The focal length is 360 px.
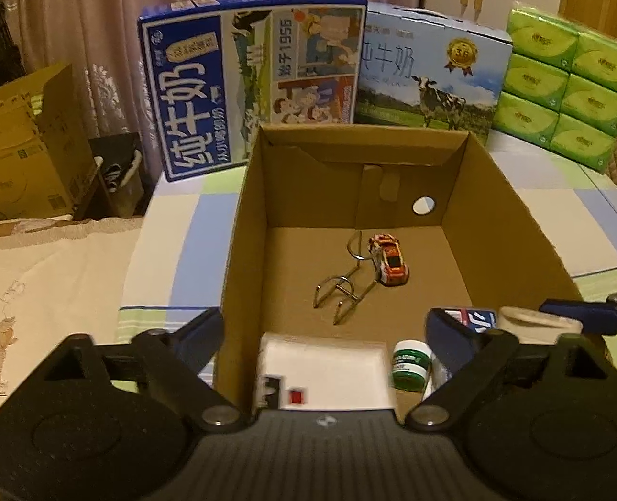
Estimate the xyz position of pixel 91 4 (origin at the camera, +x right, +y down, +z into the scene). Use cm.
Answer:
(-89.8, -96.2, 97.7)

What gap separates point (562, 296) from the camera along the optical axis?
0.627 ft

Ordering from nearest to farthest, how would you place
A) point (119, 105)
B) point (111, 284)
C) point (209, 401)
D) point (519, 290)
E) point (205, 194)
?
point (209, 401) → point (519, 290) → point (205, 194) → point (111, 284) → point (119, 105)

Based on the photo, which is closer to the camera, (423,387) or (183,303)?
(423,387)

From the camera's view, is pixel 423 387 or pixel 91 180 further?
pixel 91 180

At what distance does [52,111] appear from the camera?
2.391ft

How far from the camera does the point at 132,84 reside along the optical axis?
4.224 feet

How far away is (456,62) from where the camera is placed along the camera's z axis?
431mm

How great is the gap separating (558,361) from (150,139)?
1.670 m

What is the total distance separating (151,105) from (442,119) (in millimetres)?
420

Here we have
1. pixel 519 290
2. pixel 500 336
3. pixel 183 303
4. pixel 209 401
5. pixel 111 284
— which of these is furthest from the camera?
pixel 111 284

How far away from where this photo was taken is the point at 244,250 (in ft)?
0.806

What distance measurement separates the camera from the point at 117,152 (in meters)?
1.307

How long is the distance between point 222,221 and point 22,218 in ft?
2.945

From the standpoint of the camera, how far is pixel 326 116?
471 mm

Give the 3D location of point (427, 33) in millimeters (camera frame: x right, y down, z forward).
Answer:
(166, -305, 417)

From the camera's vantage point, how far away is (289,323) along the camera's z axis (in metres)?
0.315

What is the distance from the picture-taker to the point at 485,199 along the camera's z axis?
296 mm

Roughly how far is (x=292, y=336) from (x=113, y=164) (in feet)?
4.207

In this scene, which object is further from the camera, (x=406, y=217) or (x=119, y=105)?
(x=119, y=105)

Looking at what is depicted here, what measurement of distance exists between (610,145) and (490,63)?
311 millimetres

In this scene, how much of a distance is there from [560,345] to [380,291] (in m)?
0.263

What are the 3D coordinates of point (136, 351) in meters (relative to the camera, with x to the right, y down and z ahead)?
(-0.047, 0.028, 0.087)
